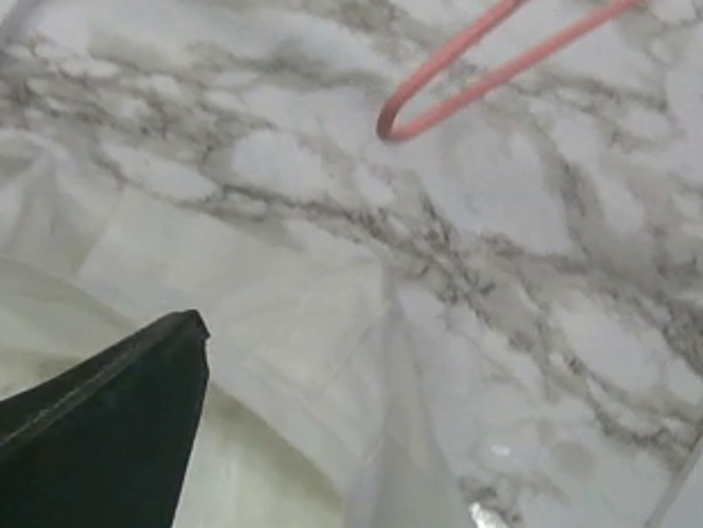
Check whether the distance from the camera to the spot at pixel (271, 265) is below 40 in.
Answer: yes
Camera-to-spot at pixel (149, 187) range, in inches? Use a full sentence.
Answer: By my estimate, the spot at pixel (149, 187) is 22.6 in from the camera.
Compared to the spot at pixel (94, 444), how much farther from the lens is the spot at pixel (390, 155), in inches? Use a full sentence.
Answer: In this image, the spot at pixel (390, 155) is behind the spot at pixel (94, 444) by roughly 18.9 in.
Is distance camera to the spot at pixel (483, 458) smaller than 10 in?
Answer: no
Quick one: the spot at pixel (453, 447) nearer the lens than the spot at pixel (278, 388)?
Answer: no
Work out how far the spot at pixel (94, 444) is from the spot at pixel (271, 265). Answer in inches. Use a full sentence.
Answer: The real-world distance between the spot at pixel (94, 444) and the spot at pixel (271, 265) is approximately 17.7 in.
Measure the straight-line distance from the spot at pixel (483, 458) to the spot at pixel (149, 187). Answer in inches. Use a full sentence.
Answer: As the crow flies, the spot at pixel (483, 458) to the spot at pixel (149, 187) is 10.4 in.
